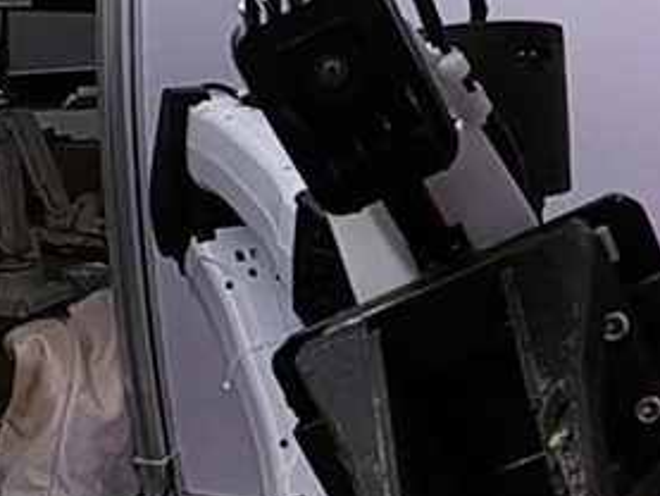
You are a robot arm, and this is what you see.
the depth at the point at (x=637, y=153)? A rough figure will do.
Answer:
Around 57 cm
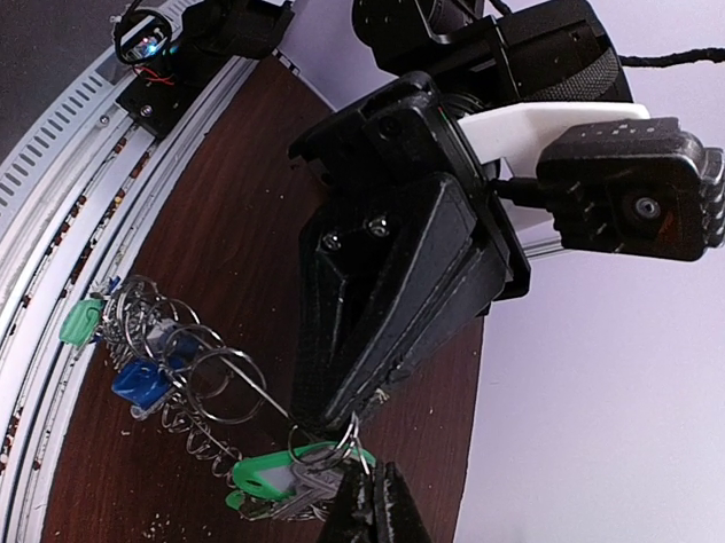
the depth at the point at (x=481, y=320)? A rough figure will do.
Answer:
Around 85 cm
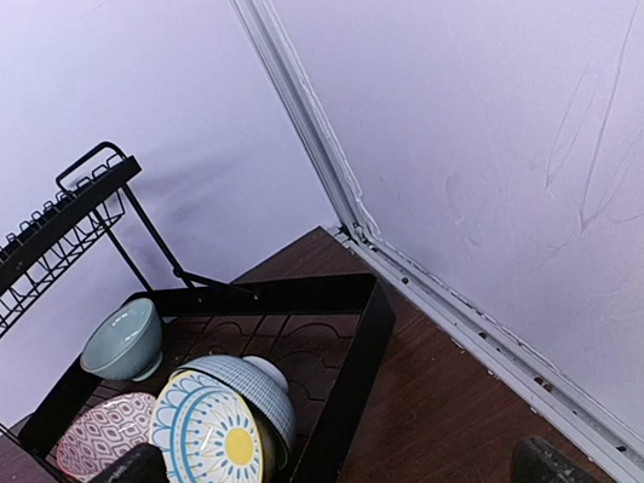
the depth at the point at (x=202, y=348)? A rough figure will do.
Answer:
Around 46 cm
